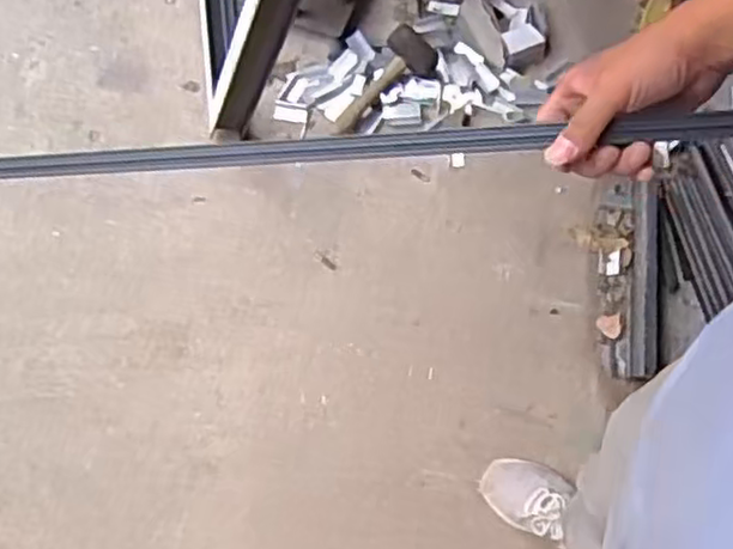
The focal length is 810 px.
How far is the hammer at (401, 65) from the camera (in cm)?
162.4
